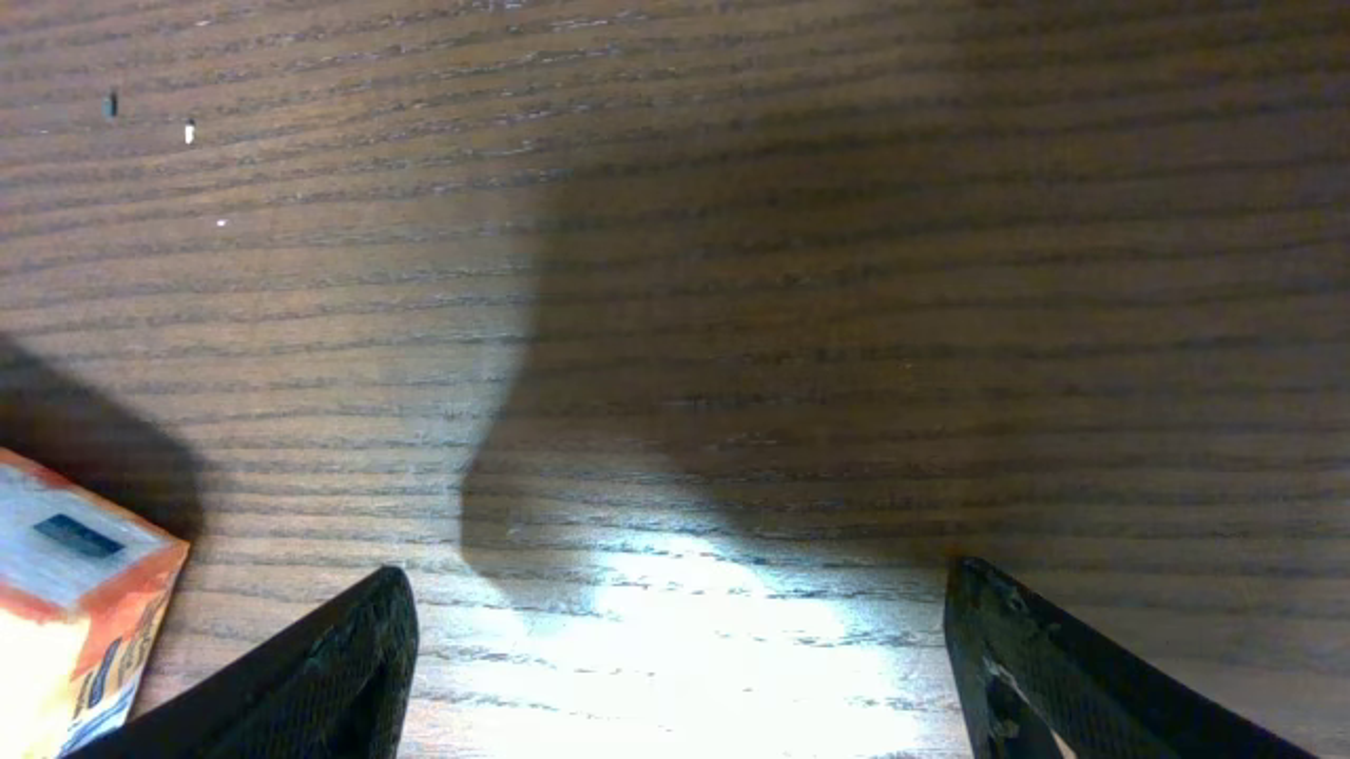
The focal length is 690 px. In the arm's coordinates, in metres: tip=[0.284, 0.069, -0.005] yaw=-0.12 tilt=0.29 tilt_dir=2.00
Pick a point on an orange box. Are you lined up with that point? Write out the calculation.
Orange box: pixel (91, 561)
Going straight down, the gripper lands at: (677, 595)
Gap right in the image ≈ -0.087 m
Gap up in the image ≈ 0.006 m
Image right, in the arm's axes = (cos(yaw), sin(yaw)) = (cos(-0.12), sin(-0.12)) = (0.993, -0.120)
Image up, in the arm's axes = (-sin(yaw), cos(yaw)) = (0.120, 0.993)
Move = gap right * image right + gap up * image up = -0.087 * (0.993, -0.120) + 0.006 * (0.120, 0.993) = (-0.086, 0.016) m
Target = tip + move = (0.284, 0.069) + (-0.086, 0.016) = (0.198, 0.085) m
Length of the move = sqrt((-0.086)^2 + 0.016^2) = 0.087 m
Lined up (within 0.02 m)? 0.087 >= 0.02, so no
